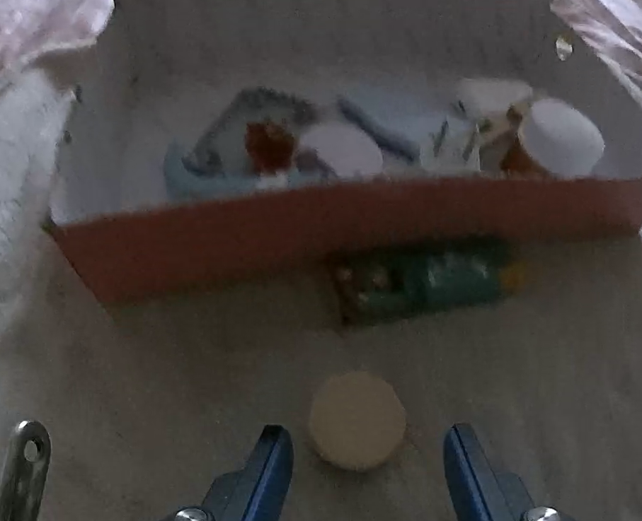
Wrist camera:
the white-lidded jar at (557,138) ↔ the cream round disc at (358,429) distance: 151 mm
larger camera distance the white-lidded jar at (557,138) or the fluffy cream blanket at (158,415): the white-lidded jar
farther of the picture card at (264,143) and the cream round disc at (358,429): the picture card
3D dist the green packet at (427,278) to the white disc at (342,150): 70 mm
the spot at (554,512) distance from lens: 64 mm
